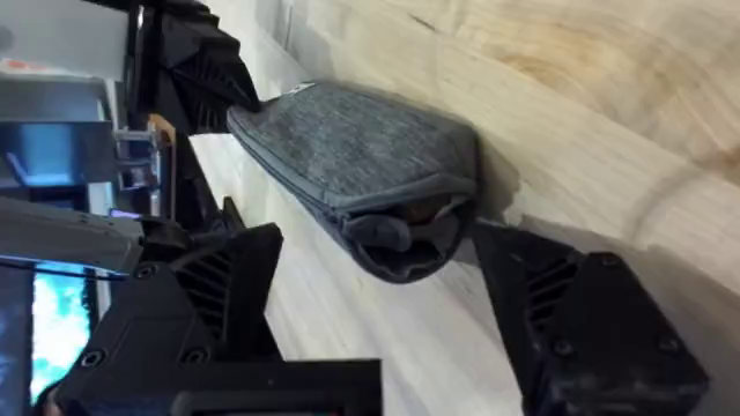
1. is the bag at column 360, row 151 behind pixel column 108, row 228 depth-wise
No
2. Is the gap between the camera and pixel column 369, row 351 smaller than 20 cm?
No
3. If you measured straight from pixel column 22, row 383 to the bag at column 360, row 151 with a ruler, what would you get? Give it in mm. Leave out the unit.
3045
